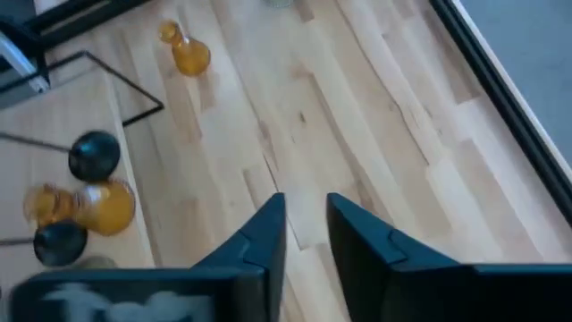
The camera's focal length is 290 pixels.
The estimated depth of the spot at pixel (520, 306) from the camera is 35 mm.
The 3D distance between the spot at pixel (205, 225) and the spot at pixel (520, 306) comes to 482 mm.
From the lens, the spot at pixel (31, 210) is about 266 mm away.
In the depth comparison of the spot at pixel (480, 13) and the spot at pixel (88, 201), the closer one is the spot at pixel (88, 201).
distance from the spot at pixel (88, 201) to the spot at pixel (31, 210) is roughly 49 mm
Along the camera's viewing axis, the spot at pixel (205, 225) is 480 mm out.
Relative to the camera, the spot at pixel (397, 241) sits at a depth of 69 mm.
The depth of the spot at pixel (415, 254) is 62 mm.
